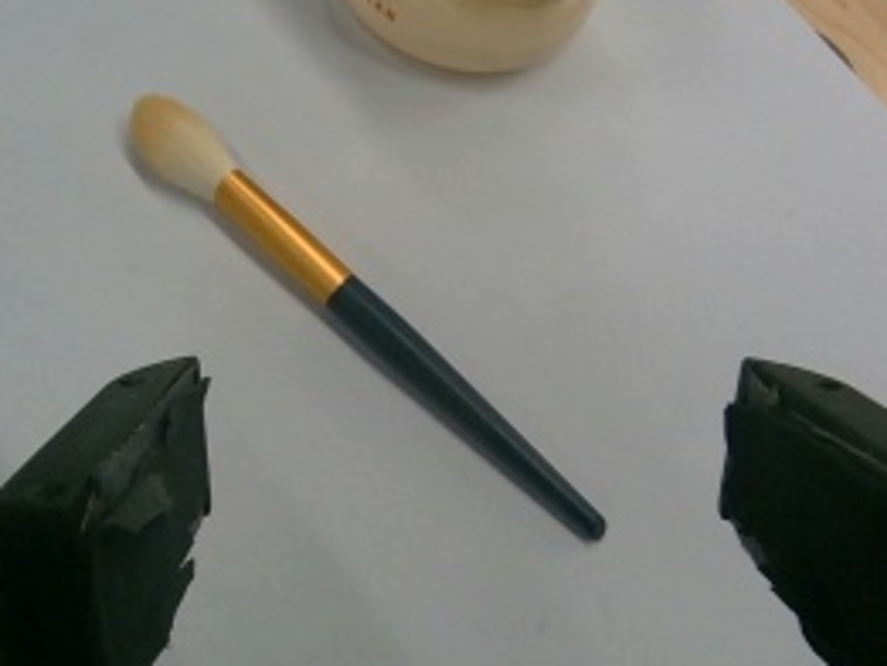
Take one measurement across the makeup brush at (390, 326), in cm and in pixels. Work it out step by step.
True span: about 15.9 cm
Opposite edges: (133, 108), (549, 462)
Apparent span = sqrt((549 - 133)^2 + (462 - 108)^2) = 546 px
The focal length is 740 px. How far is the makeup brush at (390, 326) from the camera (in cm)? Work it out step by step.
Distance from the camera = focal length * true span / apparent span = 740 * 15.9 / 546 = 21.5 cm
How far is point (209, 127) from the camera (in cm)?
21.7
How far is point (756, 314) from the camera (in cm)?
26.1
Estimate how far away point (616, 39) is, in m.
0.294
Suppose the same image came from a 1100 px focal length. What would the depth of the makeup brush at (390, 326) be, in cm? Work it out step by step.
Distance from the camera = focal length * true span / apparent span = 1100 * 15.9 / 546 = 32.0 cm
